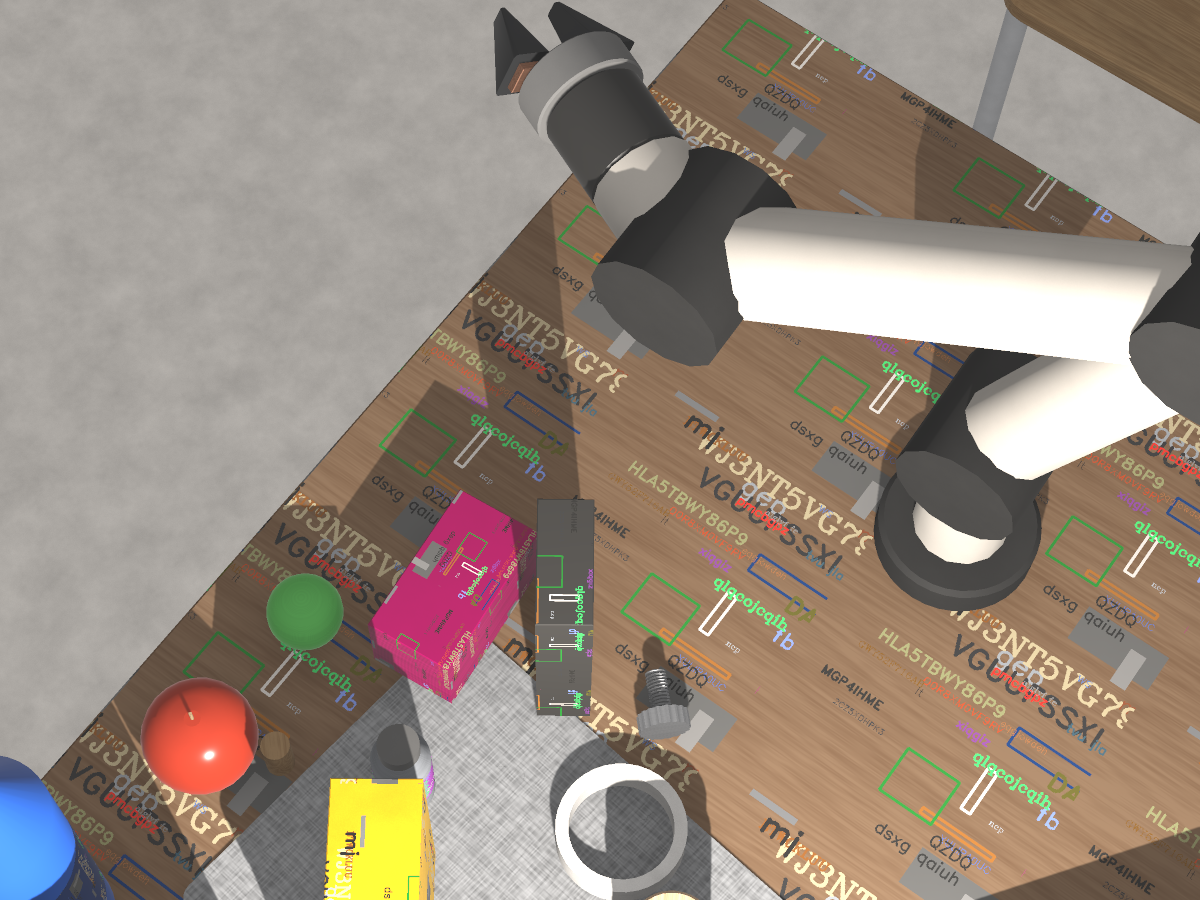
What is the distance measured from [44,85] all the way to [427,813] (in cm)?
177.4

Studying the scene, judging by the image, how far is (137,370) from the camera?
289.2cm

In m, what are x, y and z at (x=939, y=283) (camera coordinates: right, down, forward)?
(0.200, -0.098, 1.378)

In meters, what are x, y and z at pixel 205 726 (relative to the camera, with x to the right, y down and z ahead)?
(-0.277, 0.194, 1.639)

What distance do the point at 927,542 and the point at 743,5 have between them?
0.536m

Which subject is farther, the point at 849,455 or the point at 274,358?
the point at 274,358

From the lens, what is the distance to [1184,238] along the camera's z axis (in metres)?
2.999

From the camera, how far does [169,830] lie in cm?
168.4

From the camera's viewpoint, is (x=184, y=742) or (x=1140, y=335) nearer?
(x=1140, y=335)

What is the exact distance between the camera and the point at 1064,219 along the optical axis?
1.920 meters

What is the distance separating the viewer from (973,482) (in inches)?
62.56

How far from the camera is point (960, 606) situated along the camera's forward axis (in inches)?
69.11

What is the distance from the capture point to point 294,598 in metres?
1.703

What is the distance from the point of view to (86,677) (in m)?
2.717

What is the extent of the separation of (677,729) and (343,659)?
0.838 feet

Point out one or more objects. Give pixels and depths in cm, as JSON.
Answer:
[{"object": "bolt", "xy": [661, 710], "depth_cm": 169.1}]

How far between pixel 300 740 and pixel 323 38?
5.239ft

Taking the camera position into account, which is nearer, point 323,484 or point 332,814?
point 332,814
